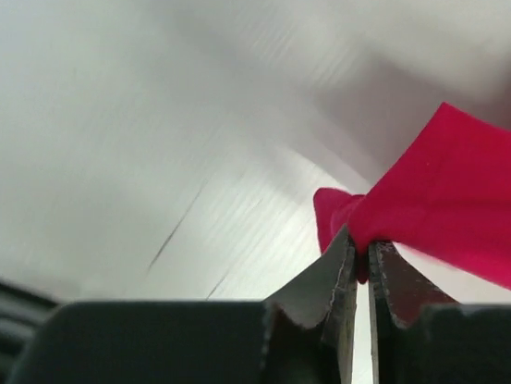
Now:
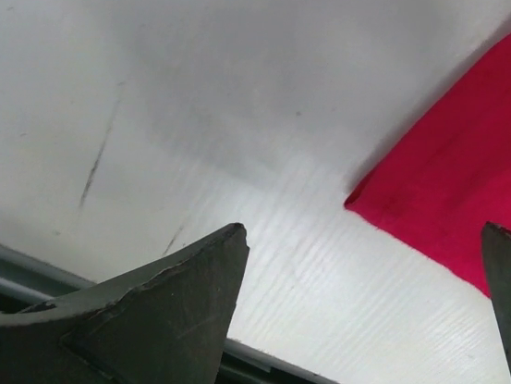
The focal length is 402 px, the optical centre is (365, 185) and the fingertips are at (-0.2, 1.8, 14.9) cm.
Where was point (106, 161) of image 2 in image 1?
[179, 233]
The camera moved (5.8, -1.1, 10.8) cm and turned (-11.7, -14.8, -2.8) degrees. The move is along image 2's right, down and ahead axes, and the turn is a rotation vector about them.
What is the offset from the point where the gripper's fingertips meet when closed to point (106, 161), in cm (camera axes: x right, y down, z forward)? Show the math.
In image 1: (179, 233)
Lens distortion: small
Corrected for the turn = (179, 233) rotated by (11.7, 14.8, 2.8) degrees = (294, 144)
Disparity in x = 294 - 106 = 188 px
Pixels from centre = 294 - 365 = -71 px
Depth = (focal length * move right - pixels from centre * move ahead) / disparity = (402 * 5.8 - (-71) * 10.8) / 188 = (2331.6 - (-766.8)) / 188 = 3098.4 / 188 = 16.5 cm
Right of the camera = (x - centre x) * depth / focal length = (106 - 365) * 16.5 / 402 = -10.6 cm
Down from the camera = (y - centre y) * depth / focal length = (161 - 185) * 16.5 / 402 = -1.0 cm
From the fingertips = (right, down, depth) - fingertips = (-10.6, -1.0, 16.5) - (-0.2, 1.8, 14.9) = (-10.4, -2.8, 1.6) cm
Between the fingers? no
